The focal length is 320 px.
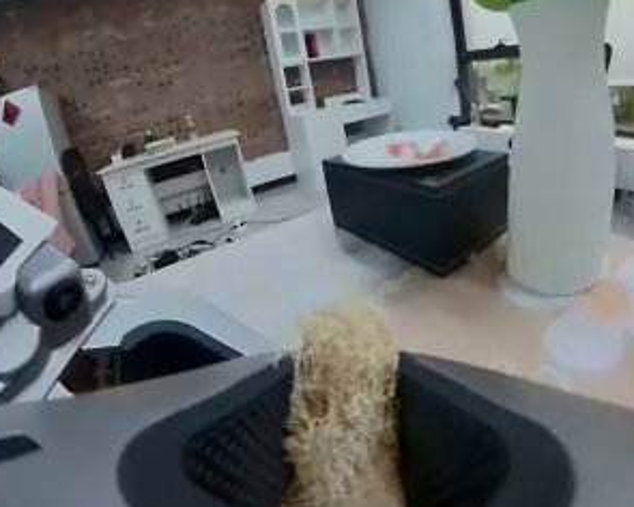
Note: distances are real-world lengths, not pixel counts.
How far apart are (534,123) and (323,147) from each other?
2.96 metres

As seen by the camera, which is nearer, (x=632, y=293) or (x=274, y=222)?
(x=632, y=293)

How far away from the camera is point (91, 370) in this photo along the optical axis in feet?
0.49

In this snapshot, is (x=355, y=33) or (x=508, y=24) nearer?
(x=508, y=24)

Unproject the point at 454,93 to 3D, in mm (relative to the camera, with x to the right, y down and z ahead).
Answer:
(1347, -1555, 2742)

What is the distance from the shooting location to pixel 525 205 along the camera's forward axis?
223mm

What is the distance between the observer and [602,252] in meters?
0.21

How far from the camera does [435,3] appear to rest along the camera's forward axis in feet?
7.58

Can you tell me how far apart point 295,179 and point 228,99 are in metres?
1.17

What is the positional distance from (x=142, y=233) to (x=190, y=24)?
2019 millimetres

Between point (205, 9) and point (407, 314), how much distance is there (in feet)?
11.53

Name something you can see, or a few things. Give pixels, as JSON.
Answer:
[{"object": "straw-coloured scrubber", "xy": [344, 424]}]

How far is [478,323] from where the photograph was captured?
0.795ft

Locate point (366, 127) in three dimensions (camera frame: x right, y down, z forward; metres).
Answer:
(0.547, -1.412, 3.430)

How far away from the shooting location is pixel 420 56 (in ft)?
9.02

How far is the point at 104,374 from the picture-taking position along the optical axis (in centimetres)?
15.5

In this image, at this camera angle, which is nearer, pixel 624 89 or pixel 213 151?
pixel 624 89

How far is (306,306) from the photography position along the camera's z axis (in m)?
0.32
